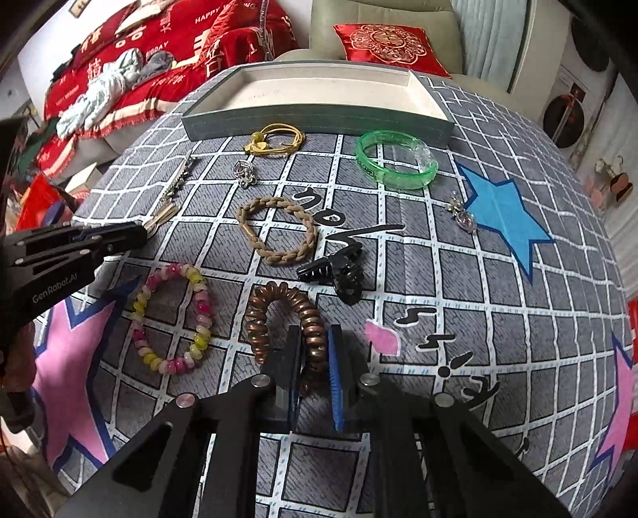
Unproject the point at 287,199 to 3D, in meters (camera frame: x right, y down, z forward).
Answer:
(-0.019, -0.054, 0.176)

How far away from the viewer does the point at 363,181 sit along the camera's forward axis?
18.5 cm

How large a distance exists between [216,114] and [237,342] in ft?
0.73

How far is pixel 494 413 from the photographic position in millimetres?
97

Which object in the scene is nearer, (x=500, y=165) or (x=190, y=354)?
(x=190, y=354)

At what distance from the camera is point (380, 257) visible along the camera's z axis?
0.15m

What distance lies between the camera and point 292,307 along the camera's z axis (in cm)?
13.0

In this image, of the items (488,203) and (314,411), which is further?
(488,203)

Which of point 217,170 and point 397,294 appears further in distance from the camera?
point 217,170

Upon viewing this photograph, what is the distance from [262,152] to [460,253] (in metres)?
0.18

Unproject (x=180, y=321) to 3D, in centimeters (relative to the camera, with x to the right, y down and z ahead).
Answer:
(-8.2, 3.0, 13.4)

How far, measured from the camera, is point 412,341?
4.88 inches

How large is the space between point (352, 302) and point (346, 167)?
12.1 cm

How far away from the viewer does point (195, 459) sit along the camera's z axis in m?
0.05

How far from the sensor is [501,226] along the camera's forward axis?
163 millimetres

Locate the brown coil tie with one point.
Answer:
(278, 318)

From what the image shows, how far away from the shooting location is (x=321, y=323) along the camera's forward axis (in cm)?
12.2

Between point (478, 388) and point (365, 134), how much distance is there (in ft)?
0.78
